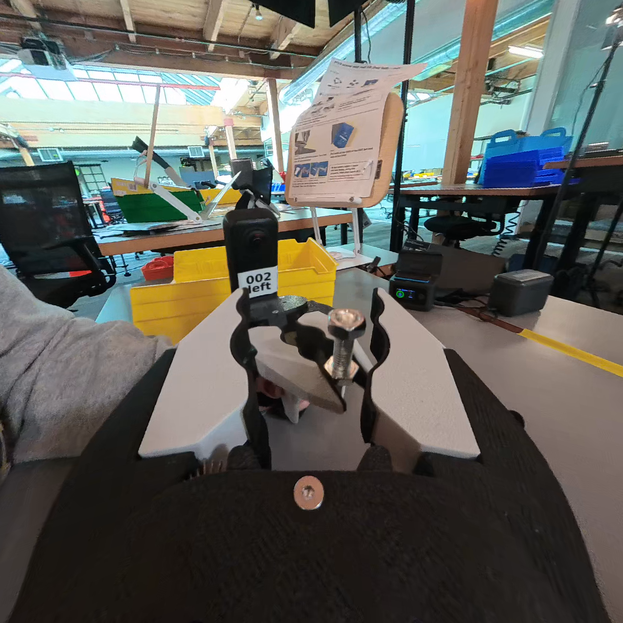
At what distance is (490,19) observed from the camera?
205.6 centimetres

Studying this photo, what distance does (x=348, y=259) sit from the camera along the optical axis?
74.7cm

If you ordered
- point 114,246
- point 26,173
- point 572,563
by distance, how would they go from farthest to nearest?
1. point 26,173
2. point 114,246
3. point 572,563

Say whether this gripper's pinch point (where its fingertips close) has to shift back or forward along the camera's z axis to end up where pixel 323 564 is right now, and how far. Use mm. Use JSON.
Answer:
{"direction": "back", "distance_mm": 112}

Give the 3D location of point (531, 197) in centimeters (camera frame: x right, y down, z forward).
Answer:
(128.6, -66.6, 152.6)

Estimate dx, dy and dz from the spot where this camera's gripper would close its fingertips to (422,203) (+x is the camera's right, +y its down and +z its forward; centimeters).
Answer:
(84.1, -80.8, 182.9)

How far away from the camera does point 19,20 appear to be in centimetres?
351.7

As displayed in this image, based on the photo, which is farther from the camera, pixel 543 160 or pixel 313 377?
pixel 543 160

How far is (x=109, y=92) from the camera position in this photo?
193.62 inches

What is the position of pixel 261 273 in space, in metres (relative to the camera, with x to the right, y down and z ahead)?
(-0.047, -0.036, 0.246)

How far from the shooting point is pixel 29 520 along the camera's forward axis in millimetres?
196

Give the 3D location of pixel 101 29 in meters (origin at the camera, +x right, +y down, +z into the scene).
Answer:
(-3.011, -4.043, 3.745)

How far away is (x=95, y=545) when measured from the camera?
4.7 centimetres

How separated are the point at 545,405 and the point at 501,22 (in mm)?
4746

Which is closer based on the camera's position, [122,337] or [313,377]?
[313,377]

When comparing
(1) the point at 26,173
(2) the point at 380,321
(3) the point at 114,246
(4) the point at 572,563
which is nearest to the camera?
(4) the point at 572,563

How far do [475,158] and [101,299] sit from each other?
610.3 cm

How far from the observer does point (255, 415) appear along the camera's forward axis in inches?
3.10

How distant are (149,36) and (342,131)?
571.5cm

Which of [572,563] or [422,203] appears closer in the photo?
[572,563]

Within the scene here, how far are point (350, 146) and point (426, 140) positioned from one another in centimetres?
440.6

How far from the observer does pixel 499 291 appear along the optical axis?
1.365 feet

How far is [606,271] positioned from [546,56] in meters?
2.35

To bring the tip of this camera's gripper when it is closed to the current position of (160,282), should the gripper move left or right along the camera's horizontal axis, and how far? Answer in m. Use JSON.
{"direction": "left", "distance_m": 0.402}

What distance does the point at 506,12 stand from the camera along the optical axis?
2877 millimetres

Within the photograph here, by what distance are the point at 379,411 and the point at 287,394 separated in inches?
4.32

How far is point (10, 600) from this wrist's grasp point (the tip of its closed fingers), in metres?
0.26
